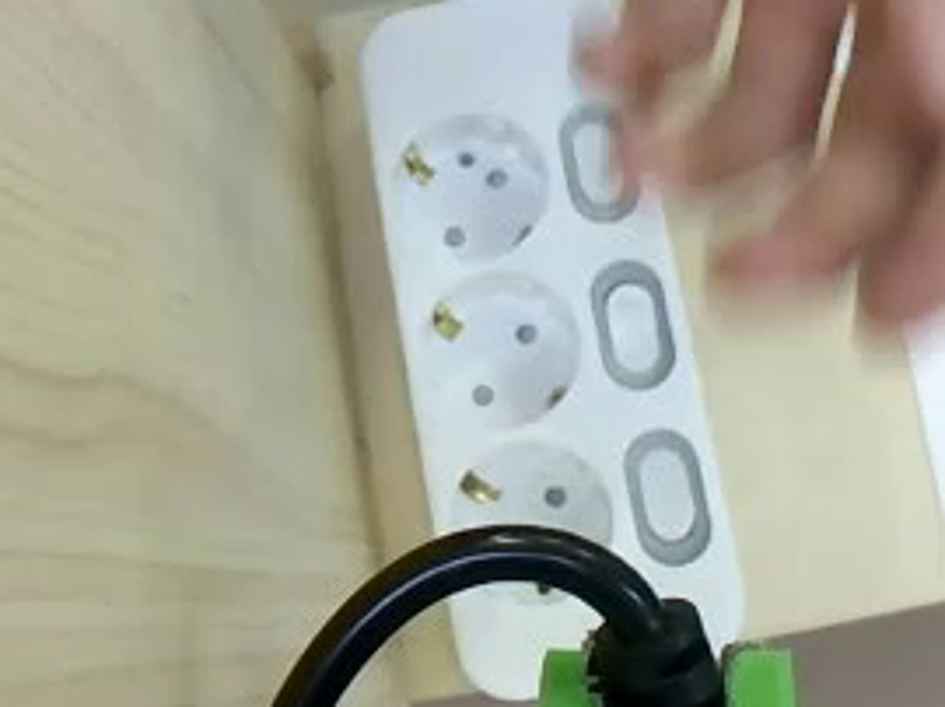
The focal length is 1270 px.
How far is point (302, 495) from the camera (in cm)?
24.4
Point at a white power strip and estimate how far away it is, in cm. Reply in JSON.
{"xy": [533, 274], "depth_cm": 30.1}
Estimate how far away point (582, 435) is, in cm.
29.4
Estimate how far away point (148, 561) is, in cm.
15.3
